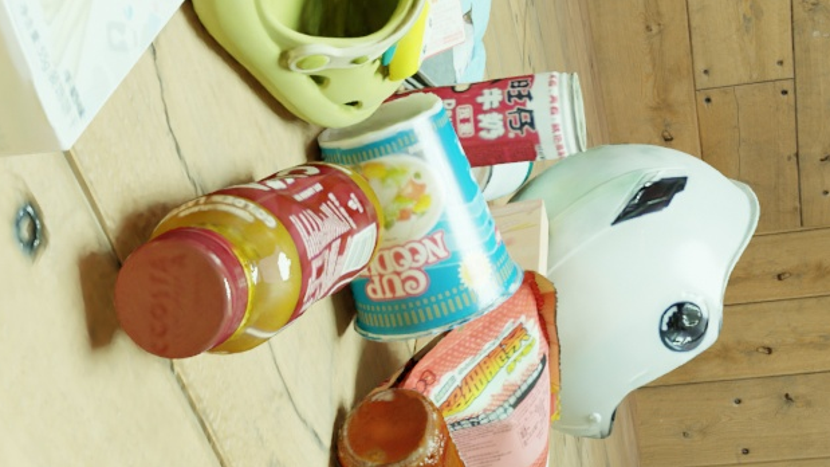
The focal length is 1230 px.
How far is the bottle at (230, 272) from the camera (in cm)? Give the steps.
Edges: (113, 303), (379, 221)
Real size ≈ 10.7 cm
Apparent size = √((379 − 113)² + (303 − 221)²) = 278 px
Depth = focal length × real size / apparent size = 1230 × 10.7 / 278 = 47.3 cm
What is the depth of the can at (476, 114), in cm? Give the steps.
Edges: (390, 99), (579, 77)
Real size ≈ 11.7 cm
Apparent size = √((579 − 390)² + (99 − 77)²) = 190 px
Depth = focal length × real size / apparent size = 1230 × 11.7 / 190 = 75.7 cm
